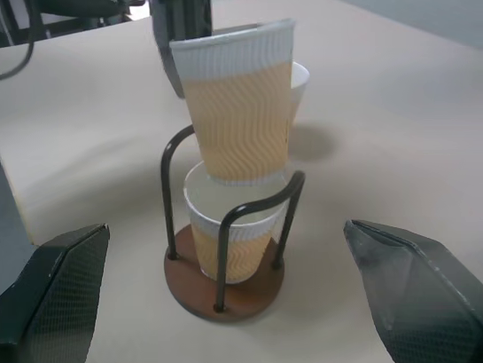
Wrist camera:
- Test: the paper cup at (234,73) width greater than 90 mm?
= No
